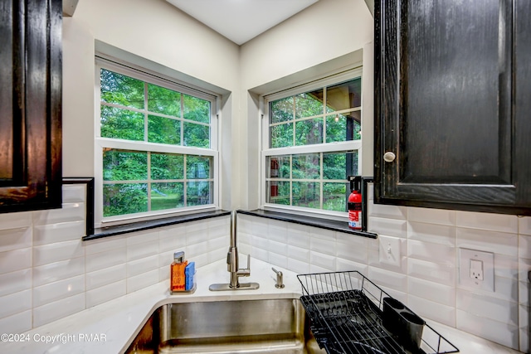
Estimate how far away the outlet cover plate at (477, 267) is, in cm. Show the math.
Edge pixels: (477, 250), (477, 289)
True span ≈ 14.4 cm
Span in the image = 289 - 250 = 39 px
Focal length ≈ 230 px
Distance = focal length × true span / span in the image = 230 × 14.4 / 39 = 84.9 cm
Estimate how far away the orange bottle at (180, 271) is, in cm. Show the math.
Edge pixels: (180, 251), (176, 291)
True span ≈ 21.0 cm
Span in the image = √((180 - 176)² + (291 - 251)²) = 40 px
Distance = focal length × true span / span in the image = 230 × 21.0 / 40 = 120.8 cm
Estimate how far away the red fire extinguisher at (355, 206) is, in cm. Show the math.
Edge pixels: (354, 176), (354, 230)
True span ≈ 27.8 cm
Span in the image = 230 - 176 = 54 px
Distance = focal length × true span / span in the image = 230 × 27.8 / 54 = 118.4 cm
